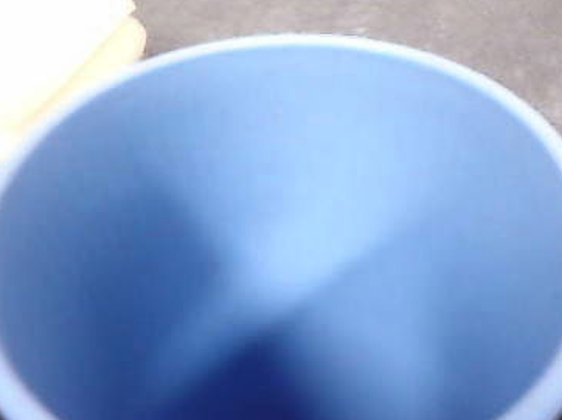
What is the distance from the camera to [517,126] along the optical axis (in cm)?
9.2

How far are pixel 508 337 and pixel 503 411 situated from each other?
1.1 centimetres

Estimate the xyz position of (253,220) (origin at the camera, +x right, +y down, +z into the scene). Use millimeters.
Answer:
(-5, 2, 128)

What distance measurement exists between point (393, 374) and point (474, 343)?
0.100ft

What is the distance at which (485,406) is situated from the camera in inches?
4.15

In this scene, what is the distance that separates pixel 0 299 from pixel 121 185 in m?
0.032

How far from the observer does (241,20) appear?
32.6 cm

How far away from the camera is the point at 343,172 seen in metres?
0.121

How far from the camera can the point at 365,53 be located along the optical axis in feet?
0.352

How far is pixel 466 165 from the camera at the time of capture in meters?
0.104

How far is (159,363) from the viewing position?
0.128 m

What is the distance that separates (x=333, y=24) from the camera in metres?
0.321

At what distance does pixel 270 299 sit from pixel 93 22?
152 millimetres

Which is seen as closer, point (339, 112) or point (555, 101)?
point (339, 112)

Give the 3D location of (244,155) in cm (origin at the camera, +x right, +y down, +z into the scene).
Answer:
(-0.6, -0.9, 12.0)

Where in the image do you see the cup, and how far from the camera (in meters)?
(283, 315), 0.140 meters

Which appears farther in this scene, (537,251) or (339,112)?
(339,112)

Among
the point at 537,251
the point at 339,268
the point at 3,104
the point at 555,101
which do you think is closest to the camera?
the point at 537,251
